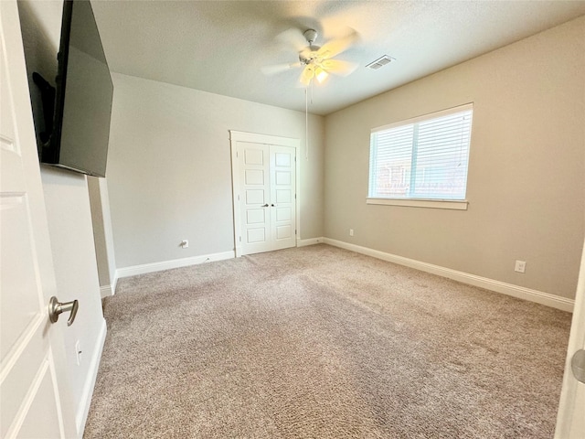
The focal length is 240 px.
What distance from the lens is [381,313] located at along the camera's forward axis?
2264 millimetres

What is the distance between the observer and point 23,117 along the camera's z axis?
62cm

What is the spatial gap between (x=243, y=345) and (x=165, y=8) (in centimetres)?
280

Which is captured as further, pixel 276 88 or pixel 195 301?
pixel 276 88

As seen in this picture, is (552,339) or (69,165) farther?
(552,339)

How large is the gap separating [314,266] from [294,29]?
291 centimetres

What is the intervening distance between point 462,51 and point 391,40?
88 cm

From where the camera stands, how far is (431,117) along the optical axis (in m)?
3.15

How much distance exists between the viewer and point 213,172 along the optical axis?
150 inches

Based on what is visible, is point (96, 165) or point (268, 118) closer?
point (96, 165)

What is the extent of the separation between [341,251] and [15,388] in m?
4.26

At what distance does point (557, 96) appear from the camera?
220cm

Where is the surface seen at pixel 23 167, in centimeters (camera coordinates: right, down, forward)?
(-68, -13, 59)

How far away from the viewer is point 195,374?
1.54 metres

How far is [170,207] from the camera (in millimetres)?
3500

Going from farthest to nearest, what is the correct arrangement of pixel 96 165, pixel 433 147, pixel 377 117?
pixel 377 117
pixel 433 147
pixel 96 165

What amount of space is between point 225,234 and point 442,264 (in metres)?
3.31

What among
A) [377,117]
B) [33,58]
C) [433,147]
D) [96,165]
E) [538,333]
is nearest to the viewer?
[33,58]

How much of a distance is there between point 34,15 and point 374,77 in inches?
127

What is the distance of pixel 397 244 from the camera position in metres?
3.71

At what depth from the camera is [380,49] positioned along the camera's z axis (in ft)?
8.24

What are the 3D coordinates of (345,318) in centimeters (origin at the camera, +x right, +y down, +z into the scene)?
(50, 92, 218)

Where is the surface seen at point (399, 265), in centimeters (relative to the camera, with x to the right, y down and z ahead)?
(166, 71, 364)
